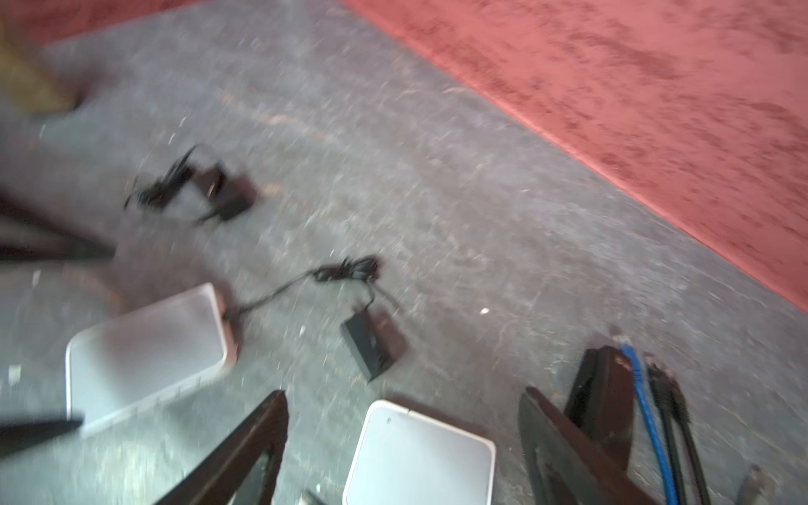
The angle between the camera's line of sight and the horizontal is 61 degrees.
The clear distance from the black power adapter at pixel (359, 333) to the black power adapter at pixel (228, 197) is 16.3 cm.
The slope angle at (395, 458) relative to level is 1 degree.
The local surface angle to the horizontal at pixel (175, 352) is 1 degree.
